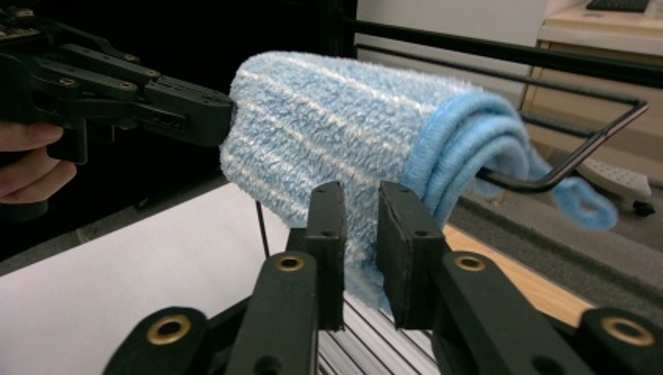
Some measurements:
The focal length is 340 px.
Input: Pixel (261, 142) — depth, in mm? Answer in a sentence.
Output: The distance from the camera to pixel (261, 142) comes out to 169 mm.
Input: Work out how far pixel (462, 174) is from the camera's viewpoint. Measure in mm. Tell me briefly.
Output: Pixel (462, 174) lies at roughly 124 mm from the camera.
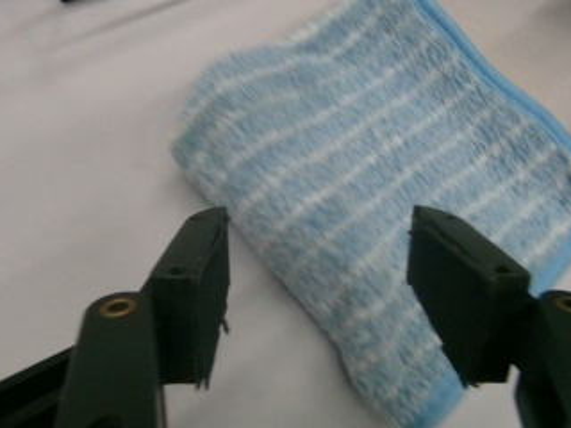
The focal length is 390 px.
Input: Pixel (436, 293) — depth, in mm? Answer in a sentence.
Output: The distance from the camera to pixel (436, 293) comes out to 90 mm.
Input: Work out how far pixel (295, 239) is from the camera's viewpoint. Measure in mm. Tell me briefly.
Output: Pixel (295, 239) lies at roughly 144 mm from the camera.
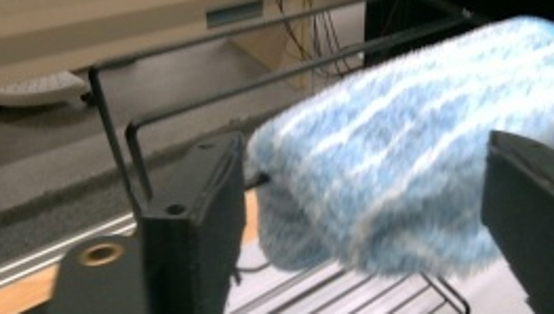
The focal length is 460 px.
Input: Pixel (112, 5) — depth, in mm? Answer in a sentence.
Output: The distance from the camera to pixel (112, 5) comes out to 1304 mm.
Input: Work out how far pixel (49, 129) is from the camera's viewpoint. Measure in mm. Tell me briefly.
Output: Pixel (49, 129) lies at roughly 1664 mm from the camera.
